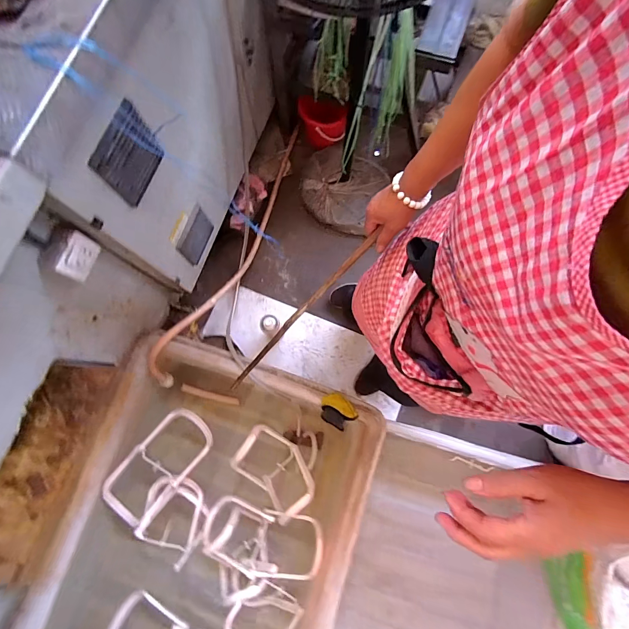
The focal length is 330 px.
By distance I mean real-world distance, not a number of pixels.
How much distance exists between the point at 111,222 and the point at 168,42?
431 millimetres

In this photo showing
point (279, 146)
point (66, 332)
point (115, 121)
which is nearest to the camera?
point (115, 121)

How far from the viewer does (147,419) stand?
3.554 feet

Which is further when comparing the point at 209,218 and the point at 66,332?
the point at 209,218

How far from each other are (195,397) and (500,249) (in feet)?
3.665

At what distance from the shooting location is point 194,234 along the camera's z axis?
103.1cm

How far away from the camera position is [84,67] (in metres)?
0.506

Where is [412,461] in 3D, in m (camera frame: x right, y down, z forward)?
(0.343, 0.515, 1.195)

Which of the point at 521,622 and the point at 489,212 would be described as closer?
the point at 489,212

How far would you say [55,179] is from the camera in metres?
0.533

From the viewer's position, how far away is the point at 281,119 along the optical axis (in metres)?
1.358

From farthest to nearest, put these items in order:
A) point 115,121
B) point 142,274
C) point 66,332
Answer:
1. point 142,274
2. point 66,332
3. point 115,121

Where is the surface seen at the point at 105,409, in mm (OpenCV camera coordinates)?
(-638, 289, 1001)

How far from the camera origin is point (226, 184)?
115.3 centimetres

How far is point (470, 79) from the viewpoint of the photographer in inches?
14.41

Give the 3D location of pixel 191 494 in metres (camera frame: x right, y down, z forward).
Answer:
(-0.375, 0.545, 1.008)

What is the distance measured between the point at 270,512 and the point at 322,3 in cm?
125.7

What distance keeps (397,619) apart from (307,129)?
186.2 centimetres

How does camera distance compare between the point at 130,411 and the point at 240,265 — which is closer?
the point at 130,411

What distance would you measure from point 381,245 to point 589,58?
1.402 ft

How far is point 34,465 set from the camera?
882 mm

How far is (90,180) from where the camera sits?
602 millimetres

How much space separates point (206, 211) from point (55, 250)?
1.523ft
